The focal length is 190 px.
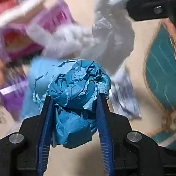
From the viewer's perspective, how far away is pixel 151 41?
0.887 ft

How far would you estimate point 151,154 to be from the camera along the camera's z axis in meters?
0.071

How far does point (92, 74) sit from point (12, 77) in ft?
0.452

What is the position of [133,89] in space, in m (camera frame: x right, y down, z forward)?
(0.059, 0.003, 0.244)

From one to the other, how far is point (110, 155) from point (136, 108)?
16.2 centimetres

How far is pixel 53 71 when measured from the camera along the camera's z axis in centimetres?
13.6

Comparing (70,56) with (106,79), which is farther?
(70,56)

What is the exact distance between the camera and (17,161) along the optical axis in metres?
0.071

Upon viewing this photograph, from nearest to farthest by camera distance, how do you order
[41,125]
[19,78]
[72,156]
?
[41,125] < [72,156] < [19,78]

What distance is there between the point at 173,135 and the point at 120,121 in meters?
0.161

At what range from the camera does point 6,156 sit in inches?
2.66

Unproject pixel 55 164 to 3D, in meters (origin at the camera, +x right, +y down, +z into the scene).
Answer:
(-0.034, 0.087, 0.201)

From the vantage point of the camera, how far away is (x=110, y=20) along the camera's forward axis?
164 mm

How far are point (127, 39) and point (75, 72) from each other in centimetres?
7.5

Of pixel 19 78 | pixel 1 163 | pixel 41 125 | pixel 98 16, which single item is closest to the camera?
pixel 1 163

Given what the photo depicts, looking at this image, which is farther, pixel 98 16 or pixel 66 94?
pixel 98 16

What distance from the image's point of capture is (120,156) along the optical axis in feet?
0.246

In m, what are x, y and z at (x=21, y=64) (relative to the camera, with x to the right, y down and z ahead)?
(-0.085, -0.028, 0.236)

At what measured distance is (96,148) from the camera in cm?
21.4

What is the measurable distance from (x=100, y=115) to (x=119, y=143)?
0.030 metres

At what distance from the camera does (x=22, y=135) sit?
0.080 meters

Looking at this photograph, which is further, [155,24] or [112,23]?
[155,24]

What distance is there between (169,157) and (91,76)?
7.7 centimetres
